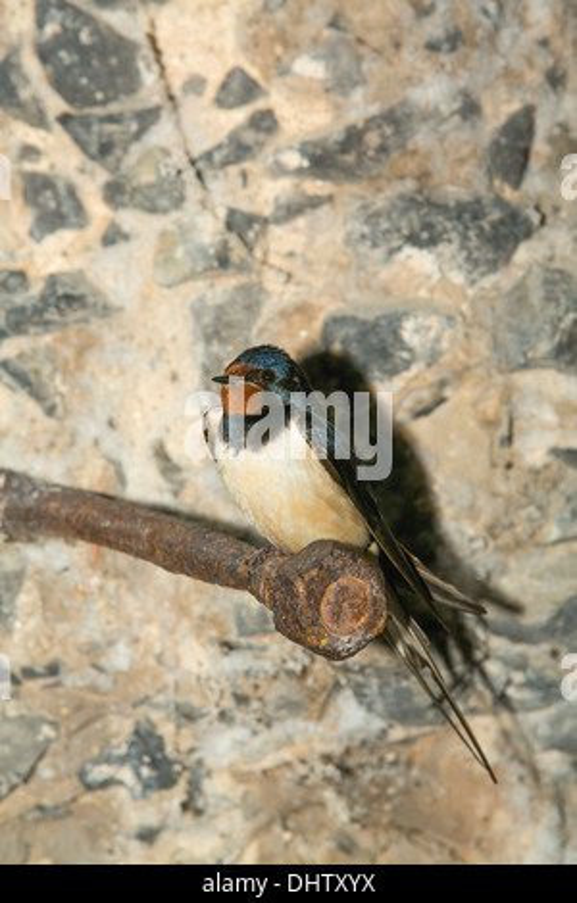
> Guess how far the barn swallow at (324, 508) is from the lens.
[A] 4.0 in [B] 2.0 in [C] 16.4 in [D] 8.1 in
C
